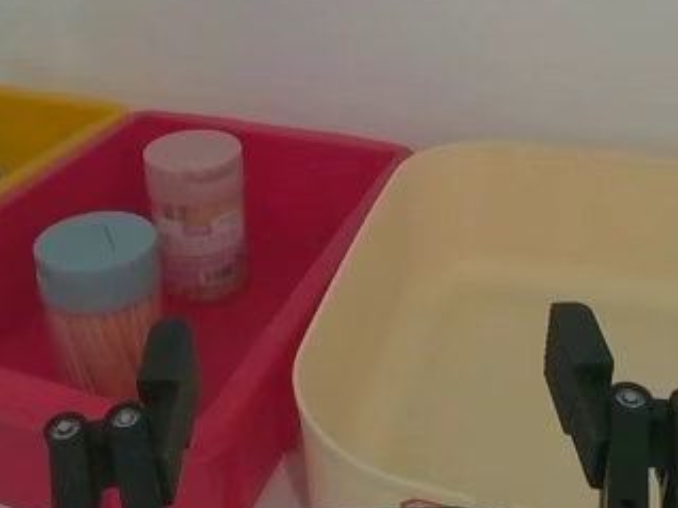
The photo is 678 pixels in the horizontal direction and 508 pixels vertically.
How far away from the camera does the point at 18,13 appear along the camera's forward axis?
0.56 metres

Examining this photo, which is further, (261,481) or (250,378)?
(261,481)

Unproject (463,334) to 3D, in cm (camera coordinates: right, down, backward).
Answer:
(6.1, 3.8, -41.7)

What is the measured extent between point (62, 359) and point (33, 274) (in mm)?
87

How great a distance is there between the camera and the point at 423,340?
411 millimetres

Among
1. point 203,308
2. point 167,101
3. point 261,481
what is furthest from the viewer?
point 167,101

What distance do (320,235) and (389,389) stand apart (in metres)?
0.12

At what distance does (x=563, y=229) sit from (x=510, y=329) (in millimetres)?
65

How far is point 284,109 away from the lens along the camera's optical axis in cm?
52.5

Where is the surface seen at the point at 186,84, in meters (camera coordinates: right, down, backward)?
(-0.100, -0.111, -0.541)

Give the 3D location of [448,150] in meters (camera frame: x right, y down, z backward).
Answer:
(0.057, -0.054, -0.434)

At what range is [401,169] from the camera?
410 mm

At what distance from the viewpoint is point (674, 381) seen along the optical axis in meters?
0.38

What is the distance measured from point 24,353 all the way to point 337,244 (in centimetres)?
16.2

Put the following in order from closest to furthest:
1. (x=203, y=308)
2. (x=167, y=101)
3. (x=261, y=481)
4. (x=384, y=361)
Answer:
(x=261, y=481)
(x=384, y=361)
(x=203, y=308)
(x=167, y=101)

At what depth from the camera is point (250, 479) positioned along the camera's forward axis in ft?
1.01

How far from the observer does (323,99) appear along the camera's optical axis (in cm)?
51.3

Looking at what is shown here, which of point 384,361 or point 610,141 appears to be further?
point 610,141

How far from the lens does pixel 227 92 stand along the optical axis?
533mm

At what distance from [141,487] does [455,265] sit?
325 mm

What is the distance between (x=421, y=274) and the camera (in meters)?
0.44

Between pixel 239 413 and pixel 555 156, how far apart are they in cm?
23.5
